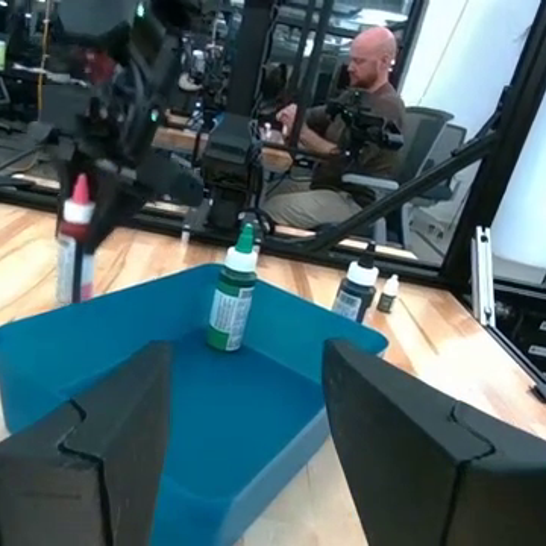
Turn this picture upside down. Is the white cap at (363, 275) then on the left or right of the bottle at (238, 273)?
left
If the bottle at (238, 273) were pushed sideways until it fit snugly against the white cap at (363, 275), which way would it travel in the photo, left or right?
right
